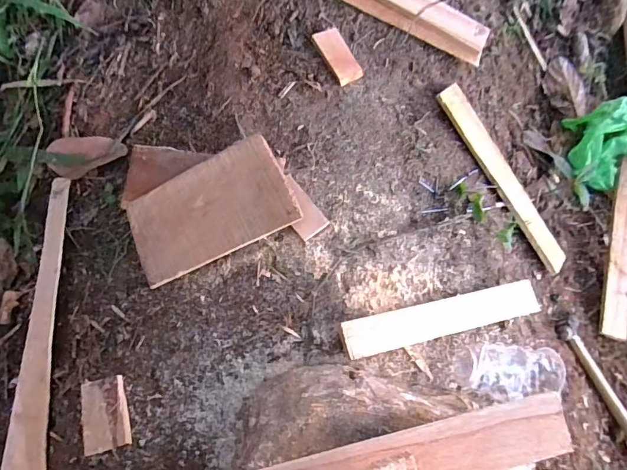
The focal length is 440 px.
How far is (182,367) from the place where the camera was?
46.1cm

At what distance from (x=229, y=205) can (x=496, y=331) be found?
33.5 centimetres

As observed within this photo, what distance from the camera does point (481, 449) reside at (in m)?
0.287

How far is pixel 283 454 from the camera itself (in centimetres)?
29.6

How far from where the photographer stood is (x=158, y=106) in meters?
0.550

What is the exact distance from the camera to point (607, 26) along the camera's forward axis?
0.771m

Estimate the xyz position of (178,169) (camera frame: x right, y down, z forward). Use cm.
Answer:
(-15.5, -7.5, 49.7)

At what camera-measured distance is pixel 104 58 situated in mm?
568

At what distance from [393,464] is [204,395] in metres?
0.258

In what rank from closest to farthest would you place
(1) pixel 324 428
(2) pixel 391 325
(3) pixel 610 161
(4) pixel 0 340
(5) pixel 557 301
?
1. (1) pixel 324 428
2. (2) pixel 391 325
3. (4) pixel 0 340
4. (5) pixel 557 301
5. (3) pixel 610 161

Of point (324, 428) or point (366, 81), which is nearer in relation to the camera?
point (324, 428)

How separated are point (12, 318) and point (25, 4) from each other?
408 millimetres

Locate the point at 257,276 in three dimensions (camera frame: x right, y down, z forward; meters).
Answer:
(-0.062, 0.046, 0.480)

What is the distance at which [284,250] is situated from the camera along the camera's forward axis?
48.6cm

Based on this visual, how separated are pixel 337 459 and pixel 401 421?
0.051m

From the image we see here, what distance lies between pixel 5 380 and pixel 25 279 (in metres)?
0.121

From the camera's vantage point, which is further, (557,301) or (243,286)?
(557,301)

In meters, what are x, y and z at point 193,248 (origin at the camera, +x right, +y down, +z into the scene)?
(-0.132, 0.015, 0.480)

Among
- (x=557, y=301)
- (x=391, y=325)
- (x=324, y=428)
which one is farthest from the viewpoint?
(x=557, y=301)

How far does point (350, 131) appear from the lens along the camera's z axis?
0.537 meters

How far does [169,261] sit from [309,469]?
0.917 feet

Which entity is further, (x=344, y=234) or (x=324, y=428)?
(x=344, y=234)

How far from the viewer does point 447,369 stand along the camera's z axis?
466 mm
